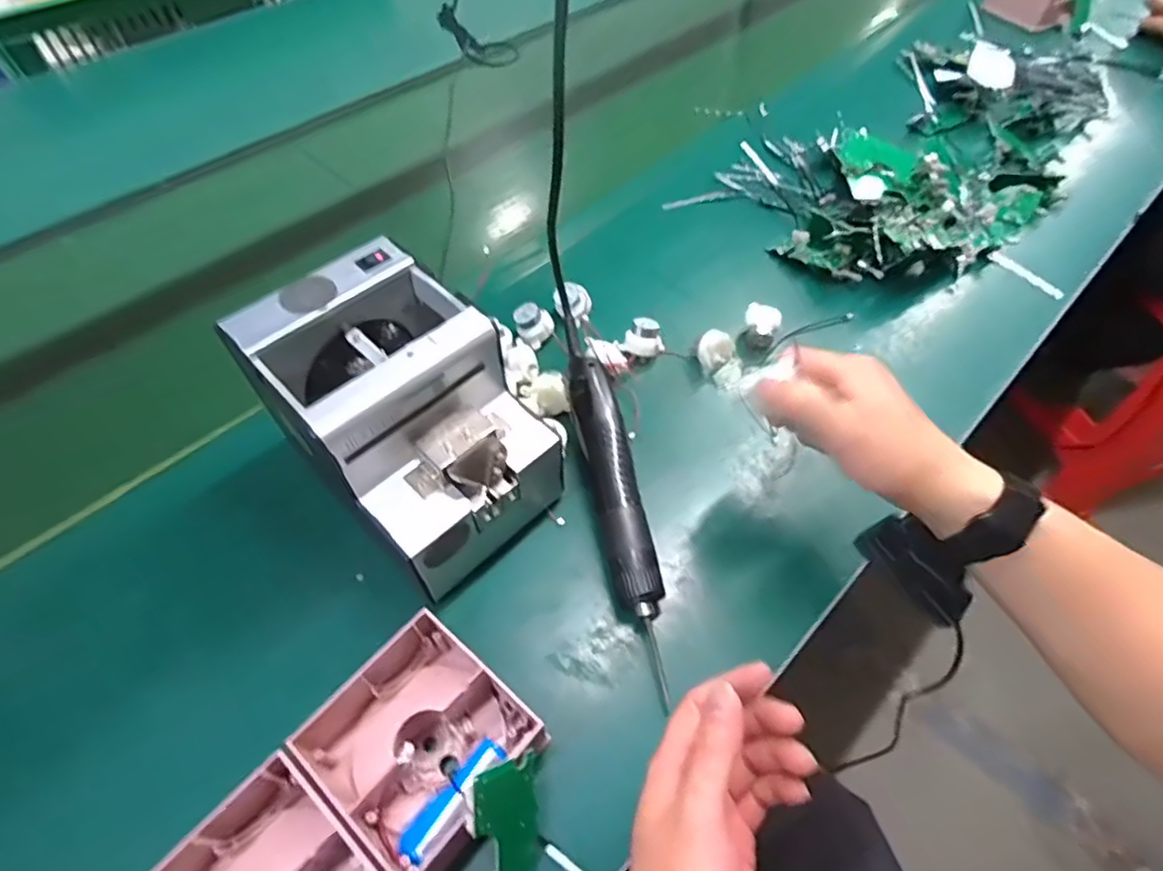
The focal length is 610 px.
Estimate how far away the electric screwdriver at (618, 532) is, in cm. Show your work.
Opposite edges: (580, 353), (667, 713)
Real span across the view ≈ 27.0 cm
Apparent span = √((667 - 580)² + (713 - 353)²) = 370 px
Distance = focal length · real span / apparent span = 610 · 27.0 / 370 = 44.5 cm
